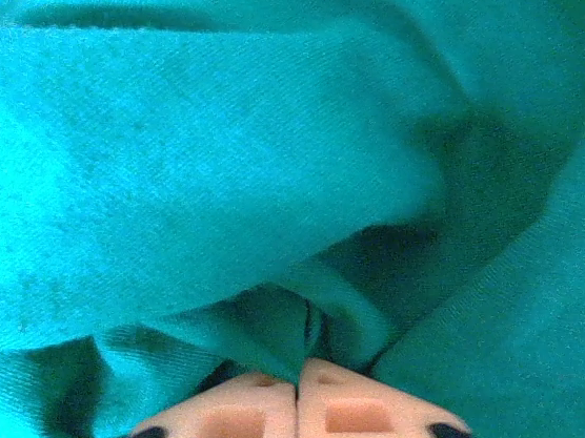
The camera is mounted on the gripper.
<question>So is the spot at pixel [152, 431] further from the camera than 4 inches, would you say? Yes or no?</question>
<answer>No</answer>
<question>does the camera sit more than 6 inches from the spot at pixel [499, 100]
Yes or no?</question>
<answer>No</answer>
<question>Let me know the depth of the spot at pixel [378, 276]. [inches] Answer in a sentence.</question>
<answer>Measured from the camera, the spot at pixel [378, 276] is 3.9 inches away.</answer>
